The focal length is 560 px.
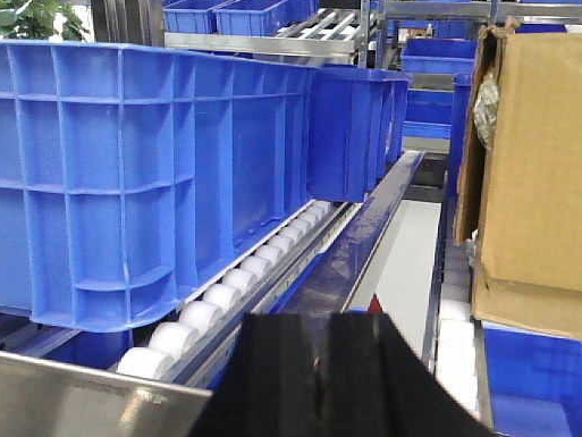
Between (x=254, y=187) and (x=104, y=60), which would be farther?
(x=254, y=187)

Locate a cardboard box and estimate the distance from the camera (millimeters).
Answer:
[576, 165], 378 millimeters

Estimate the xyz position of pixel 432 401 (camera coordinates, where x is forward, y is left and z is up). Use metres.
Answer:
(0.082, -0.021, -0.027)

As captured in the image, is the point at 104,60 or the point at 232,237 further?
the point at 232,237

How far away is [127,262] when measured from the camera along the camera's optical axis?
0.374 m

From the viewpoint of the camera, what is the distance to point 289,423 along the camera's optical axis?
0.255 feet

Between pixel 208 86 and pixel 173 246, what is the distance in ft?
0.415

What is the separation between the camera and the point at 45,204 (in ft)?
1.202

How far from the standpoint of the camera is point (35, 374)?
0.304m

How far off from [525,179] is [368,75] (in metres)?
0.381

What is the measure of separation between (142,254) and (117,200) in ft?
0.144

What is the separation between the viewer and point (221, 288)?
481 millimetres

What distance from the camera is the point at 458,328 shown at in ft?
1.400

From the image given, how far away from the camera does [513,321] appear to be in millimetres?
421

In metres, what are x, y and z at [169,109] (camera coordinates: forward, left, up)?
(0.379, 0.081, 0.073)

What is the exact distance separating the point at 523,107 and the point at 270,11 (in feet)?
9.729

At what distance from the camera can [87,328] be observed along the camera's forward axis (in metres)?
0.371

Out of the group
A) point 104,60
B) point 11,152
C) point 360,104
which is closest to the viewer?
point 104,60
